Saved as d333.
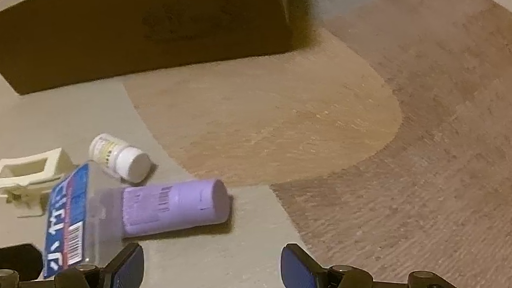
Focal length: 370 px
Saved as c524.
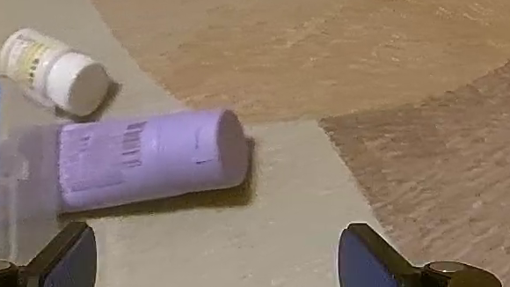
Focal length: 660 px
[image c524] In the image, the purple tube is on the left.
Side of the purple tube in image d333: left.
